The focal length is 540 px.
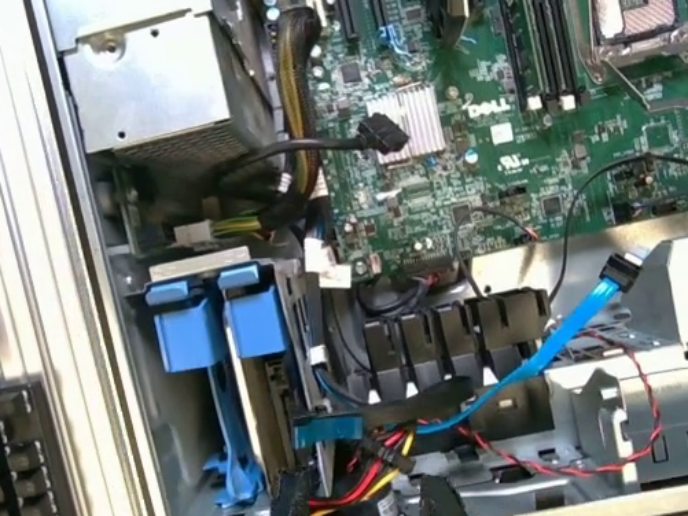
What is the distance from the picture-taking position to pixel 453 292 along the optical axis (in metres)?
0.382

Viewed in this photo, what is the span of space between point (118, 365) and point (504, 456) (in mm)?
200

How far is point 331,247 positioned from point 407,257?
79mm

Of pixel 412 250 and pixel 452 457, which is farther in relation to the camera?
pixel 412 250

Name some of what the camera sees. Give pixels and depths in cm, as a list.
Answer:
- disk (258,393): 23.7 cm

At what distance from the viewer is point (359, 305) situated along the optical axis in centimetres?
37.1

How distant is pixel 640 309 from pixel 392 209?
0.160 m

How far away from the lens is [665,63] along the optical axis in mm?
362

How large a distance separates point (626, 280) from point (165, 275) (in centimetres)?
20.5

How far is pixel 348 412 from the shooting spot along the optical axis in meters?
0.196

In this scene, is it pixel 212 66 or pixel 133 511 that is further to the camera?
pixel 133 511

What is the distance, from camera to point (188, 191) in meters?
0.319

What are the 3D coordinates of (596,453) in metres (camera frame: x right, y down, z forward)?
(0.124, 0.096, 0.264)

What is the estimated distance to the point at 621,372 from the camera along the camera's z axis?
0.930ft

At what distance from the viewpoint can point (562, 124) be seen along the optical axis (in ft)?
1.194

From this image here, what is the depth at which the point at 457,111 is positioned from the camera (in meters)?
0.365

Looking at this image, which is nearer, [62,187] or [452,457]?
[452,457]

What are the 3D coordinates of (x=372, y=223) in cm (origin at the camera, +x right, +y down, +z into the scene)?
(1.9, -2.3, 36.7)
